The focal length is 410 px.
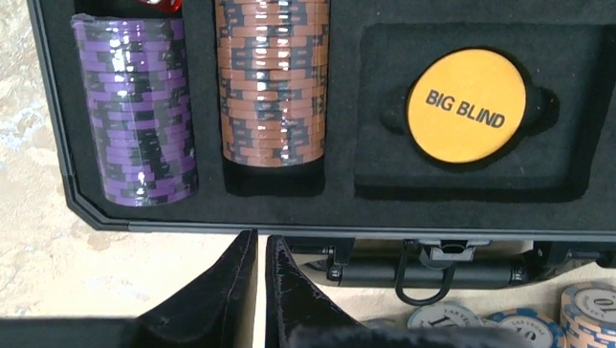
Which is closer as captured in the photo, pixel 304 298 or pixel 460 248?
pixel 304 298

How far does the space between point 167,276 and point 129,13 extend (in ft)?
0.51

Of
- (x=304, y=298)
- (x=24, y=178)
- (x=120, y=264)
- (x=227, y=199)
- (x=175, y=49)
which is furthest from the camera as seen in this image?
(x=120, y=264)

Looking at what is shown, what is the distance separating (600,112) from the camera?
0.529ft

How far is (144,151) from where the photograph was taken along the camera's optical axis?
146mm

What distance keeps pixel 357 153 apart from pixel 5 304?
24.9 cm

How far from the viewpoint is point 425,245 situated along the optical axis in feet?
0.62

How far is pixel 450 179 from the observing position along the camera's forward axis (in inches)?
7.07

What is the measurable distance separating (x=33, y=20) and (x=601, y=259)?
0.25 meters

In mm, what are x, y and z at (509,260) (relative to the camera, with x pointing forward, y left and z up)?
(222, -105, -45)

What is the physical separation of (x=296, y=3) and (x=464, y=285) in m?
0.17

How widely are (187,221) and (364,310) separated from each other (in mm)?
135

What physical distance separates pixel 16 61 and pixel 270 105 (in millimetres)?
151

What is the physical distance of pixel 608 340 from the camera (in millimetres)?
219

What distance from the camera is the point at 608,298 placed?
23.5 centimetres

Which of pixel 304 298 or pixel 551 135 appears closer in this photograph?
pixel 304 298

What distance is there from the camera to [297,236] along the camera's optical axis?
17.8 centimetres

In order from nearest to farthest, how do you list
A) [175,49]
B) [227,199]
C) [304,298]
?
[304,298], [175,49], [227,199]

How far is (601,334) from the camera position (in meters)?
0.22

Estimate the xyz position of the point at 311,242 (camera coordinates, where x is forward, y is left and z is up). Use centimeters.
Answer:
(18.4, -0.1, -3.0)

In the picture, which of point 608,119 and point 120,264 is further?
point 120,264

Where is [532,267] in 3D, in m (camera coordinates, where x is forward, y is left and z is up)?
(0.215, -0.113, -0.047)

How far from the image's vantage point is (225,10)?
0.13 m
